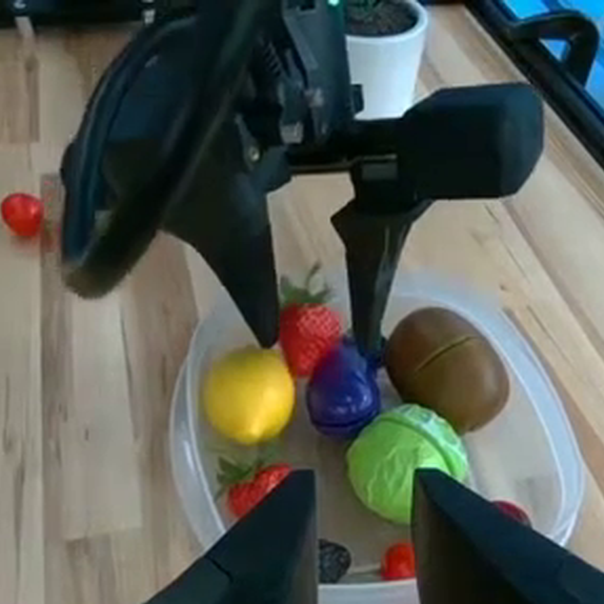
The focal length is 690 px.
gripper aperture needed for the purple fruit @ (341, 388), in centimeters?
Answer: About 3.7 cm
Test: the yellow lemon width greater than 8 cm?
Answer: No
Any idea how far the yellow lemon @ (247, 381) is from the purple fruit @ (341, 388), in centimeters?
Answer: About 4.3 cm
